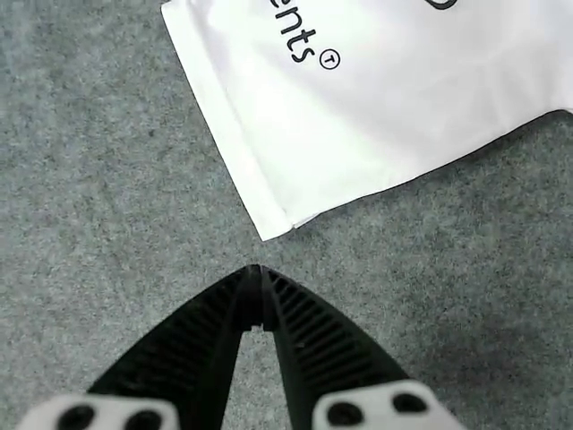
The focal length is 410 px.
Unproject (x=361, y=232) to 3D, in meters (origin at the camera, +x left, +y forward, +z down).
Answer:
(-0.051, 0.243, 0.013)

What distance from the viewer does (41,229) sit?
256mm

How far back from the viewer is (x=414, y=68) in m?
0.231

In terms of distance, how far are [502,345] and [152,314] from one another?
21.3 cm

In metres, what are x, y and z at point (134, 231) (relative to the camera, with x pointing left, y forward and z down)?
(0.087, 0.252, 0.013)

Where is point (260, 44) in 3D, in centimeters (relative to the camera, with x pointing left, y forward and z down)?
(0.9, 23.5, -9.5)

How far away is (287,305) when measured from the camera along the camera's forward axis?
111mm

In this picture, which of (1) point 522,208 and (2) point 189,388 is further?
(1) point 522,208

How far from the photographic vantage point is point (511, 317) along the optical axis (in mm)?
241

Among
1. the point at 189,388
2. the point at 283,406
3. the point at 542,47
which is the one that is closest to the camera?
the point at 189,388

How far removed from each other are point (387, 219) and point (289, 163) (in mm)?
67

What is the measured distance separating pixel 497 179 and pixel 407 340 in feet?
0.354

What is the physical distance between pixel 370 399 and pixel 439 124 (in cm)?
19.3

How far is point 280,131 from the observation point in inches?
9.40

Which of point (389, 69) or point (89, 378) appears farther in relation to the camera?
point (89, 378)

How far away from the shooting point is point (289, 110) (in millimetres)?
237

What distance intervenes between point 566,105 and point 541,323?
0.126 meters

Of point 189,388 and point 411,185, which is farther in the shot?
point 411,185

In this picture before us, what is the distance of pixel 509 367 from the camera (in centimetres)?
24.4

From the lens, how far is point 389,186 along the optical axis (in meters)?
0.235

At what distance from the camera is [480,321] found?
0.796 ft

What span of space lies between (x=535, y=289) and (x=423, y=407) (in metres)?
0.206

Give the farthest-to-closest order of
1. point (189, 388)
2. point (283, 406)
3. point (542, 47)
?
point (283, 406)
point (542, 47)
point (189, 388)
